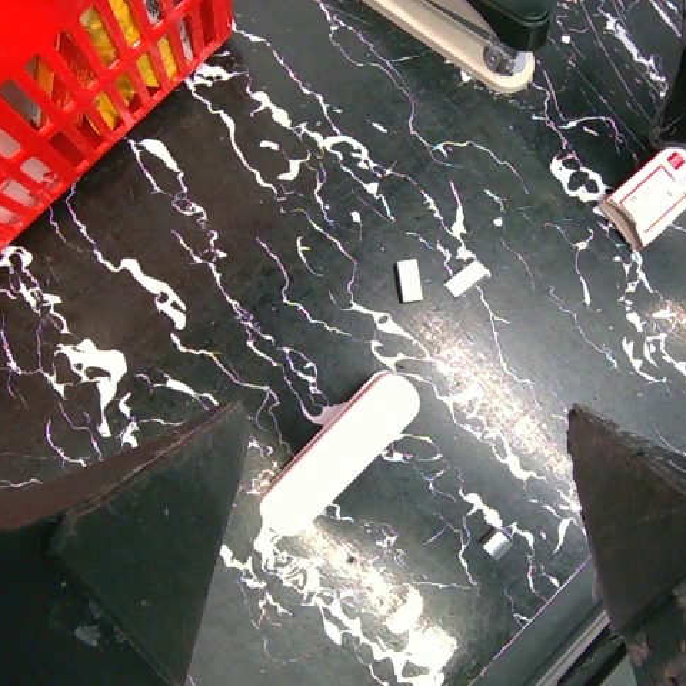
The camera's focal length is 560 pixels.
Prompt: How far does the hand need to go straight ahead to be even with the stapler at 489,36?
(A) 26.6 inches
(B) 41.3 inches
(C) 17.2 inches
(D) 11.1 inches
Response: D

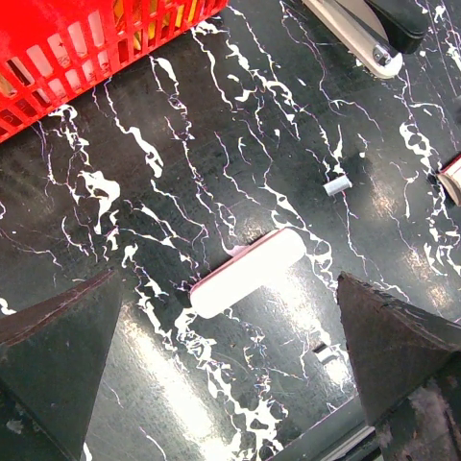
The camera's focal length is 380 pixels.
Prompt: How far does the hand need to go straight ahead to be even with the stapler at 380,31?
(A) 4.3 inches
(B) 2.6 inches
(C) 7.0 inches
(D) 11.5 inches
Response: D

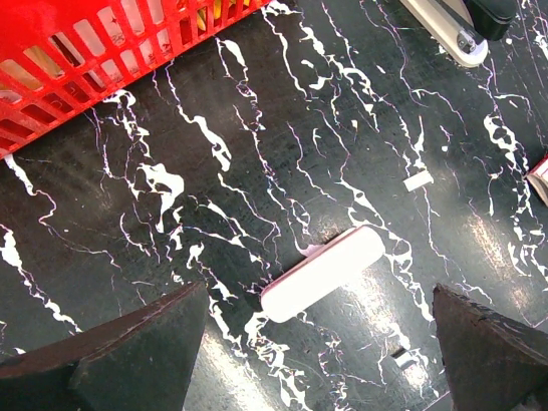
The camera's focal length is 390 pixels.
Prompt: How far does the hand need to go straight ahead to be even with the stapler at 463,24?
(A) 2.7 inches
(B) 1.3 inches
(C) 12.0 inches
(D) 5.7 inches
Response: C

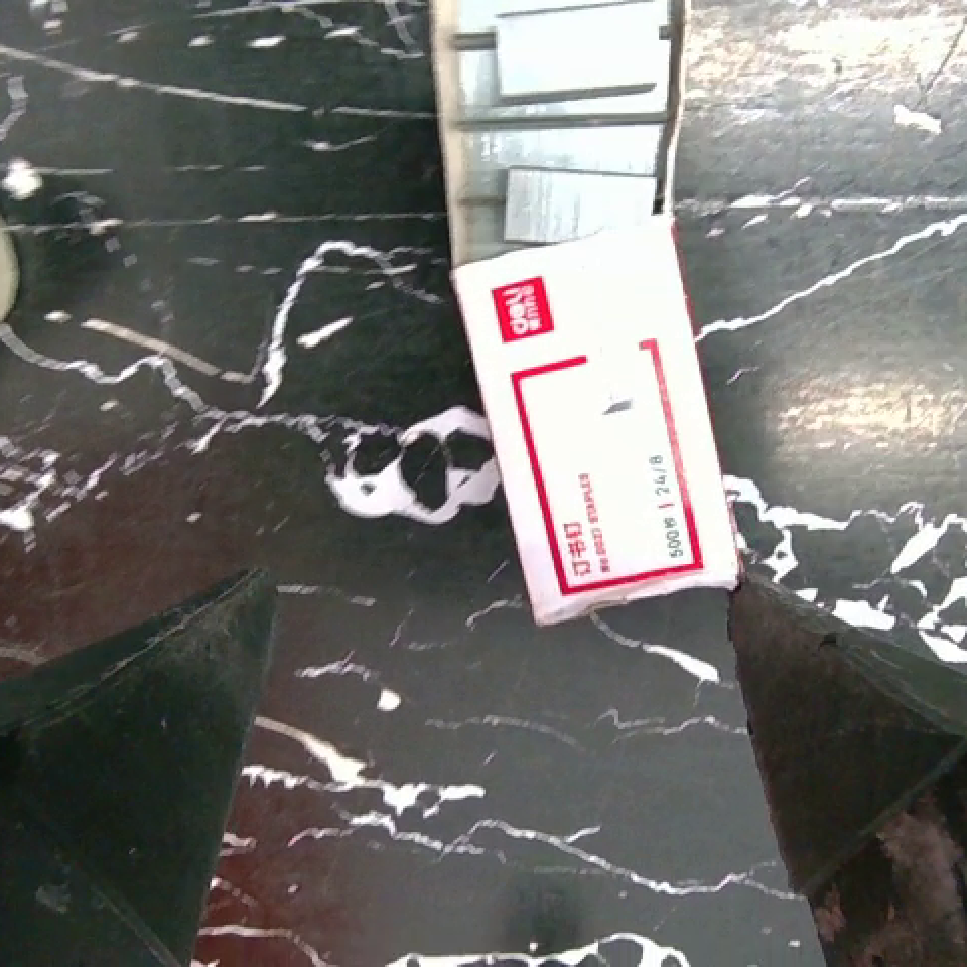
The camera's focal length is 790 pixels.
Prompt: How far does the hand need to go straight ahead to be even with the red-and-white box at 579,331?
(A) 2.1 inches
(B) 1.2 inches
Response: B

